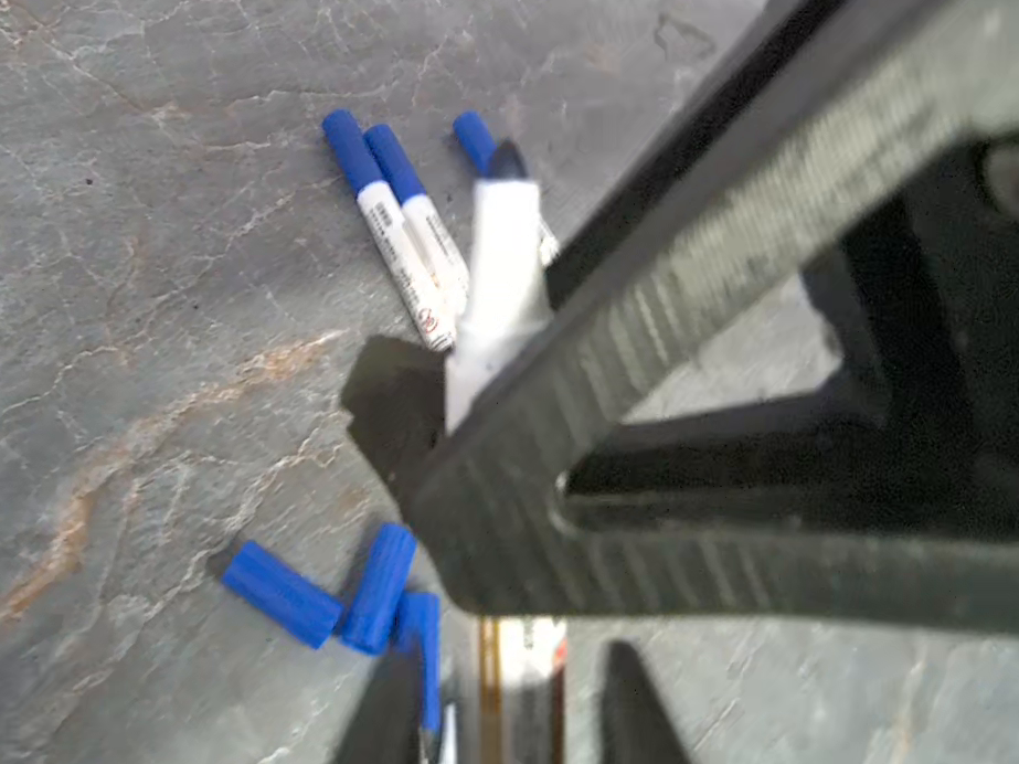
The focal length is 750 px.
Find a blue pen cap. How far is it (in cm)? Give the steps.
Pixel: (262, 577)
Edge pixels: (233, 559), (332, 629)
Span in the image = √((332 - 233)² + (629 - 559)²) = 121 px
True span ≈ 3.4 cm
Distance = focal length × true span / span in the image = 750 × 3.4 / 121 = 21.1 cm
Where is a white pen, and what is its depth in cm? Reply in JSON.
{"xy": [342, 131], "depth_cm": 29.8}
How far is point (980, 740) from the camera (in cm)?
30.5
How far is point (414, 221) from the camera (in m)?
0.29
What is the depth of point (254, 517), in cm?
22.9
